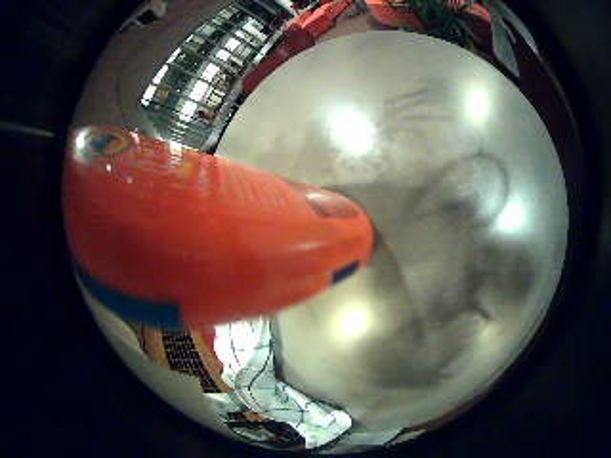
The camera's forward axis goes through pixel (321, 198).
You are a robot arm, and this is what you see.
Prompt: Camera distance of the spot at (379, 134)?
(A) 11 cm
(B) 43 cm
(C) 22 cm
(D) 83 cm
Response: (A)

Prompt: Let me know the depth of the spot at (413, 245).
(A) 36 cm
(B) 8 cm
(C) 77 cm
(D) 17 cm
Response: (B)

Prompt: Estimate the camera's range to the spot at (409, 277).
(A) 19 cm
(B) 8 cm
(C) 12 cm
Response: (B)

